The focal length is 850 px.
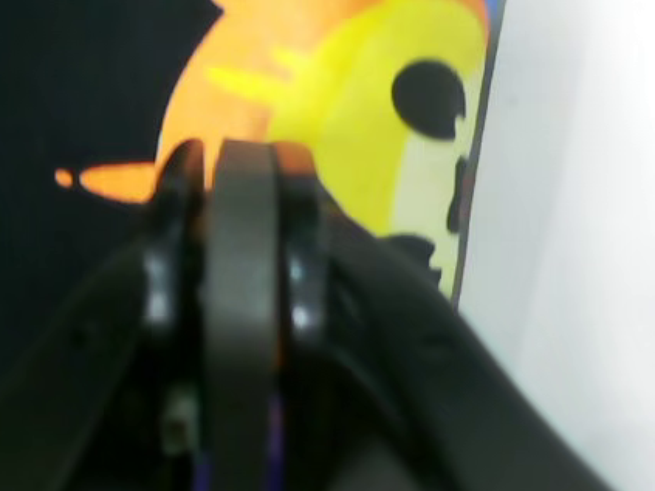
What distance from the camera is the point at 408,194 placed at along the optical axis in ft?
0.498

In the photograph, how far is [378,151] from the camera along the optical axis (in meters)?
0.150

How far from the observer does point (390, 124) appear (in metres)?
0.150

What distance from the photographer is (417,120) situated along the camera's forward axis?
0.151 metres
